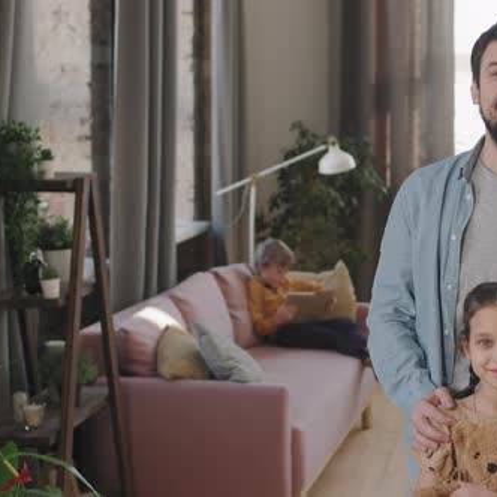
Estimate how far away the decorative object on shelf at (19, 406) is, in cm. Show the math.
Endpoints: (20, 390), (20, 423)
Actual size: about 10.1 cm
Size in pixels = 423 - 390 = 33 px
Focal length: about 1310 px
Depth = focal length * actual size / size in pixels = 1310 * 10.1 / 33 = 400.9 cm
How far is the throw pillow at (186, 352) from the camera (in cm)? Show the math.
Endpoints: (176, 325), (176, 380)
Actual size: about 20.0 cm
Size in pixels = 380 - 325 = 55 px
Depth = focal length * actual size / size in pixels = 1310 * 20.0 / 55 = 476.4 cm
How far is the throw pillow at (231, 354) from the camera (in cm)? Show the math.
Endpoints: (191, 326), (261, 380)
Actual size: about 32.0 cm
Size in pixels = sqrt((261 - 191)^2 + (380 - 326)^2) = 88 px
Depth = focal length * actual size / size in pixels = 1310 * 32.0 / 88 = 476.4 cm
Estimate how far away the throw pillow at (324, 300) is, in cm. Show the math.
Endpoints: (289, 297), (355, 297)
Actual size: about 33.0 cm
Size in pixels = 355 - 289 = 66 px
Depth = focal length * actual size / size in pixels = 1310 * 33.0 / 66 = 655.0 cm
